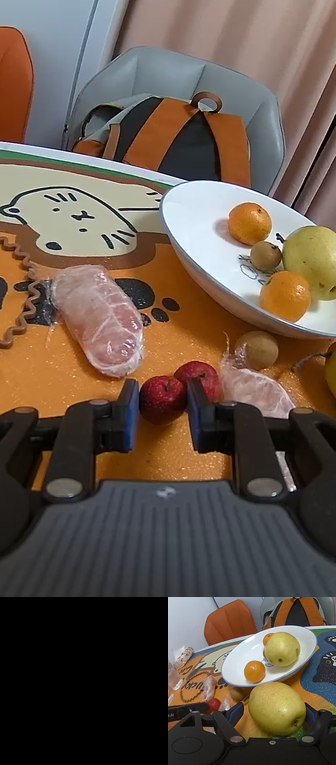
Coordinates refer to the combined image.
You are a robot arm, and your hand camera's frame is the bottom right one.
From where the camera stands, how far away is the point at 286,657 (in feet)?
0.622

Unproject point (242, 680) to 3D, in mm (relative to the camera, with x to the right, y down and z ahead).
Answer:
(-19, -1, 241)

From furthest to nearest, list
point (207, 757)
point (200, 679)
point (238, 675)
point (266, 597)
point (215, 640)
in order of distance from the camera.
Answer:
1. point (215, 640)
2. point (266, 597)
3. point (200, 679)
4. point (238, 675)
5. point (207, 757)

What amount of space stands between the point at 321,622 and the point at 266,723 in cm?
54.8

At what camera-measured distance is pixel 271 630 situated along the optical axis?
12.10 inches

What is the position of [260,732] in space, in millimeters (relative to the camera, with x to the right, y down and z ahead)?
(11, 75, 165)

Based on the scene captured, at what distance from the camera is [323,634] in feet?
0.863

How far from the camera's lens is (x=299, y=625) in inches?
19.92

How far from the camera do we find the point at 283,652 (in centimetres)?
18.8

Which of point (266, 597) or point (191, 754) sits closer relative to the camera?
point (191, 754)

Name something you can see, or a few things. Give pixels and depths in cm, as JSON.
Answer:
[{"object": "big yellow pear", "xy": [277, 707], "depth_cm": 10.5}, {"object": "white bowl", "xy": [230, 667], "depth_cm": 27.3}]

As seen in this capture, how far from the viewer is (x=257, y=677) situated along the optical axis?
0.697ft

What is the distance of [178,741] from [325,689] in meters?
0.189

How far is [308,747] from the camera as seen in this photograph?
4.9cm

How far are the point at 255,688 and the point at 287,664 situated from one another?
9.4 centimetres

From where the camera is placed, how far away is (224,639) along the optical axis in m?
1.086

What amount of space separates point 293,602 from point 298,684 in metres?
0.572

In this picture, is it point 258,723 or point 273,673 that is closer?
point 258,723
